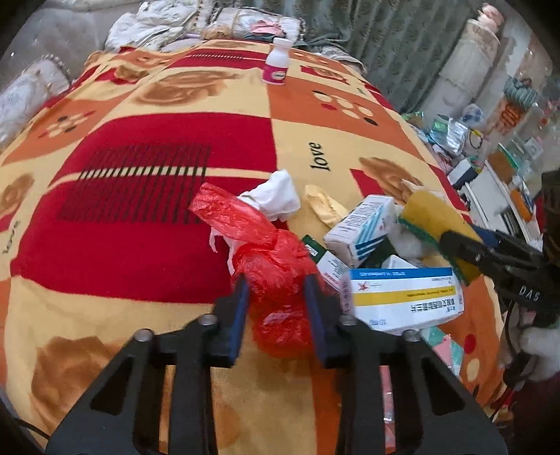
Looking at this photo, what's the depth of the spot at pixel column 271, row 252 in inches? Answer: 4.7 inches
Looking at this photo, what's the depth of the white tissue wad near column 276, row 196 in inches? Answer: 6.3 inches
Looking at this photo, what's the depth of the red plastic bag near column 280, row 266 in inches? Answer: 4.6 inches
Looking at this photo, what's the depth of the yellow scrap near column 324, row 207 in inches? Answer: 7.8 inches
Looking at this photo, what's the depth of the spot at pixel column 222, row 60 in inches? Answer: 17.0 inches
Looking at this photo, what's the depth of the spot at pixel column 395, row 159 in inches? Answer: 12.6 inches
